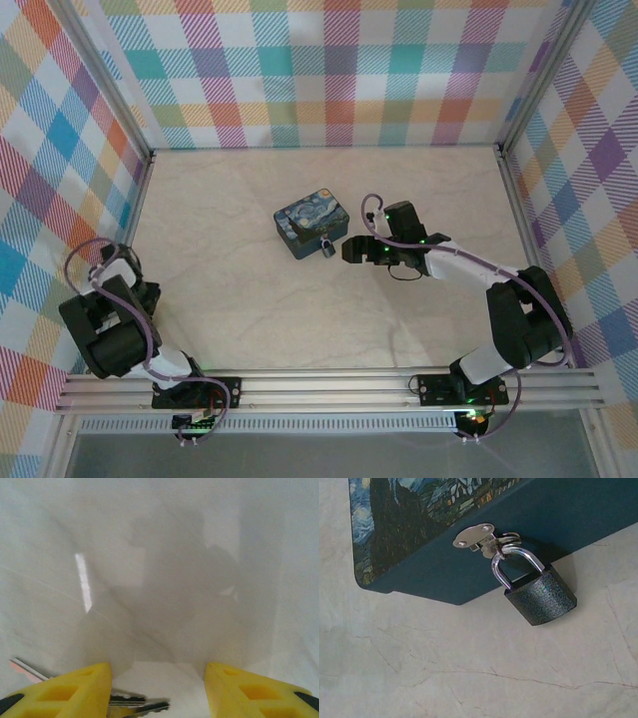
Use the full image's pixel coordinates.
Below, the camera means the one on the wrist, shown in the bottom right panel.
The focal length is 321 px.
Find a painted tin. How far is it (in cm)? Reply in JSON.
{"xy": [513, 489], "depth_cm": 12.4}
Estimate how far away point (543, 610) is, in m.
0.182
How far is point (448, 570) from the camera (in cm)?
18.0
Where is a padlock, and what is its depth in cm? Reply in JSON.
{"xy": [541, 596], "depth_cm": 17.5}
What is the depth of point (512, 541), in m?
0.163
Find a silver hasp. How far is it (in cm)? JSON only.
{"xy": [476, 536], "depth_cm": 14.8}
